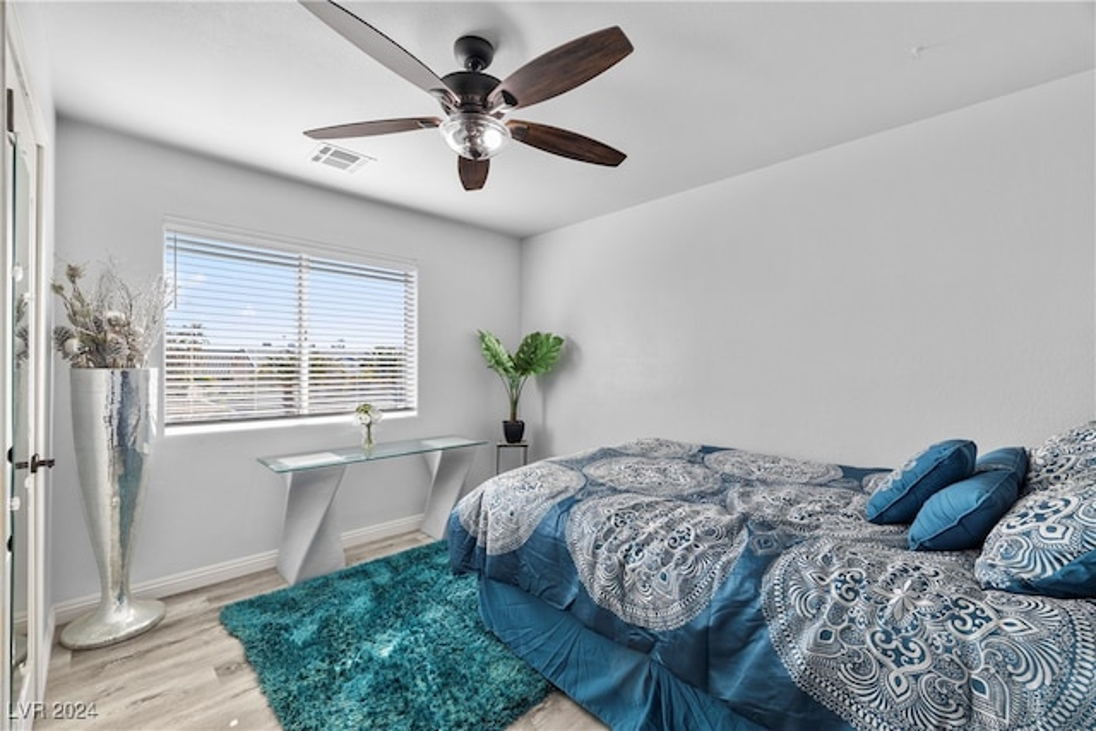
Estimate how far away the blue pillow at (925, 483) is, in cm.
163.7
